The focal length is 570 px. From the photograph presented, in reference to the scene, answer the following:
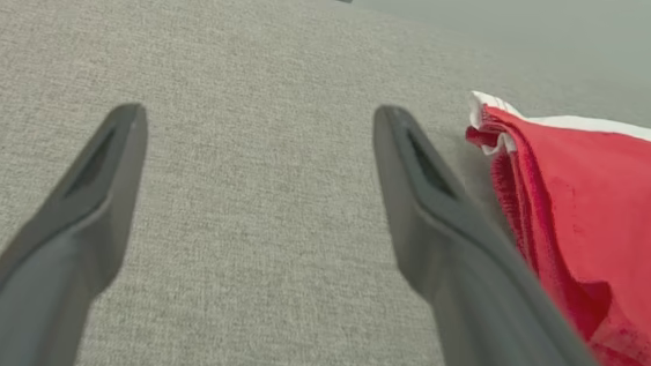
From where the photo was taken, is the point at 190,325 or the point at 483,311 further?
the point at 190,325

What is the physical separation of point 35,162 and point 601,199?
0.773ft

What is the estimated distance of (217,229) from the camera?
0.735 feet

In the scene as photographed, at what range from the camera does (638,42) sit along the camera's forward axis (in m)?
0.870

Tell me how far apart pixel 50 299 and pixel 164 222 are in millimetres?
152

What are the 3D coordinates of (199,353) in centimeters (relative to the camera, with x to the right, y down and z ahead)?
(-4.1, 5.6, 19.1)

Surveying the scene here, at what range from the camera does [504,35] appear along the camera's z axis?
0.826m

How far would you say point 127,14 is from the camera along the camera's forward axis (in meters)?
0.305

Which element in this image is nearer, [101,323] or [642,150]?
[101,323]

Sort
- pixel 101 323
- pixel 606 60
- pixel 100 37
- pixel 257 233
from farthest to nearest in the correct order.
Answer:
pixel 606 60, pixel 100 37, pixel 257 233, pixel 101 323

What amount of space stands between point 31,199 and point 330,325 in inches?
4.71

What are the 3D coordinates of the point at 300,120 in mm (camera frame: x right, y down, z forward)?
(-13, -32, 290)

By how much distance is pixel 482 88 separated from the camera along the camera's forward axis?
39.2 cm

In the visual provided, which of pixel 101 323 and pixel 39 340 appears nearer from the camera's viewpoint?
pixel 39 340

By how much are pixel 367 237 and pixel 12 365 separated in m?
0.197

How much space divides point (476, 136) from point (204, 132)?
14.0 centimetres

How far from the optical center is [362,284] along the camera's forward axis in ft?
0.767

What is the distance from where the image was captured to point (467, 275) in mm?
80

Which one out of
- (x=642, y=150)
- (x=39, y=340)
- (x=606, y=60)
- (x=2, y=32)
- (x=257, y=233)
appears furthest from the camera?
(x=606, y=60)

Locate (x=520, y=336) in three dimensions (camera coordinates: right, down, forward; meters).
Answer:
(0.022, 0.017, 0.073)

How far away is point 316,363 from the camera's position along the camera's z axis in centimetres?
20.5

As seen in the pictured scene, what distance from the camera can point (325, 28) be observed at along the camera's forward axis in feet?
1.258

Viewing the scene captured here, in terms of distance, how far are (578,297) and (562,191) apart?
1.88 inches
